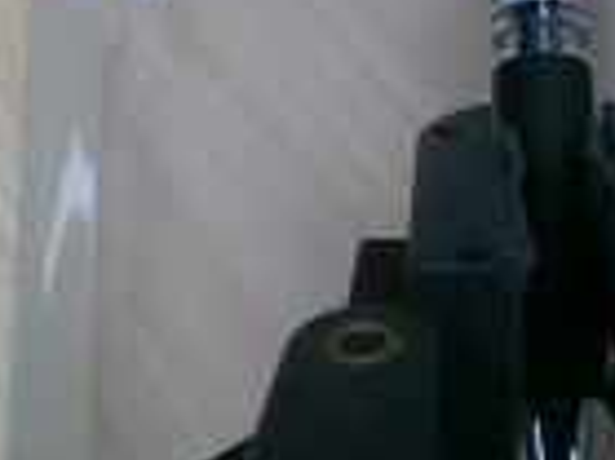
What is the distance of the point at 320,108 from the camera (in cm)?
13.3

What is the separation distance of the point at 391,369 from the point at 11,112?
8.7 centimetres

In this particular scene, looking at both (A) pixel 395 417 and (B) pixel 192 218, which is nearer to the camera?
(A) pixel 395 417

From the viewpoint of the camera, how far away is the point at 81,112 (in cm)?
13.7

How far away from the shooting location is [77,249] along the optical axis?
0.441ft

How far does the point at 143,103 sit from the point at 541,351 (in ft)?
0.23

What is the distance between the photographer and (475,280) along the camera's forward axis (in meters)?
0.07

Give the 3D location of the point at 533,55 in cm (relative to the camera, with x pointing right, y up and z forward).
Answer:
(2.2, 1.7, 9.2)

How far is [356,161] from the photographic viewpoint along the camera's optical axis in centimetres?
13.1

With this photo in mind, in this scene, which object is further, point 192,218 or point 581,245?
point 192,218

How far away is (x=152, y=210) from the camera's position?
13.4 cm

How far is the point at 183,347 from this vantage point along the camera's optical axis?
0.13 m

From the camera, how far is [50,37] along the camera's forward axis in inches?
5.45

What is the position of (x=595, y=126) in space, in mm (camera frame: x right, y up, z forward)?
(29, 10, 94)

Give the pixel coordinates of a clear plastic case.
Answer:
[201, 2]

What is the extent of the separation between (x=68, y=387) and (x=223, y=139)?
37 millimetres

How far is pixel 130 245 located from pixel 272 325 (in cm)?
2.2
